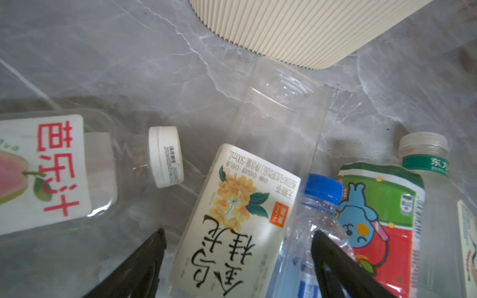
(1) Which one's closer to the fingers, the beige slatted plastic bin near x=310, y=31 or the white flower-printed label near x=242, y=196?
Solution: the white flower-printed label
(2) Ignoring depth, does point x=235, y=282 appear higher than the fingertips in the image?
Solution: no
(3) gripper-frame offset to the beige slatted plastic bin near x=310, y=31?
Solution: right 0.062 m; up 0.106 m; forward 0.107 m
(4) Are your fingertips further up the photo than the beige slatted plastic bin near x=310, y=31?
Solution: no
